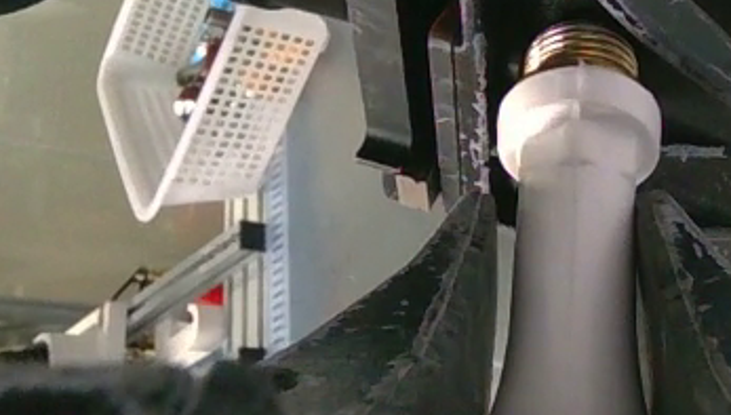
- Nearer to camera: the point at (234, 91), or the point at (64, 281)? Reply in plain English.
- The point at (234, 91) is closest.
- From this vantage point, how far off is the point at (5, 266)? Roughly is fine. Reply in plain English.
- About 2.3 meters from the camera.
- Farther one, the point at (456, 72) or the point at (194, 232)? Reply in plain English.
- It would be the point at (194, 232).
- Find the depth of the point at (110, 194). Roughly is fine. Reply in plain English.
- Somewhere near 2.2 meters.
